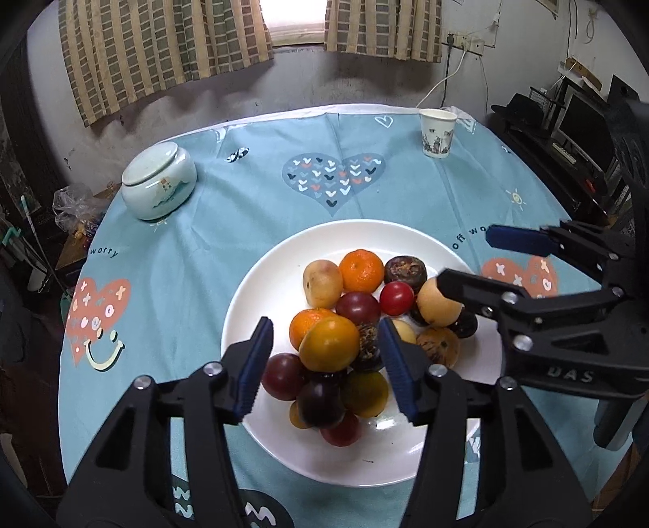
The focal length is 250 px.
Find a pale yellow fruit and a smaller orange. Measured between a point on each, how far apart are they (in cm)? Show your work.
Pale yellow fruit: pixel (438, 310), depth ≈ 18.3 cm
Smaller orange: pixel (305, 319), depth ≈ 18.9 cm
Offset in the image plane ≈ 10.7 cm
Depth offset = 18.9 - 18.3 = 0.6 cm
Straight-line distance = √(offset in the image plane² + depth offset²) = √(10.7² + 0.6²) = 10.7 cm
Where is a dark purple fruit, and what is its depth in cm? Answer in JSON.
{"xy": [409, 270], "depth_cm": 23.1}
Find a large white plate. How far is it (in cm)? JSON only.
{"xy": [386, 455], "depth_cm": 15.3}
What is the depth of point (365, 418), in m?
0.177
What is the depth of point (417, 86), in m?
0.865
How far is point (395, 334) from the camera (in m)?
0.101
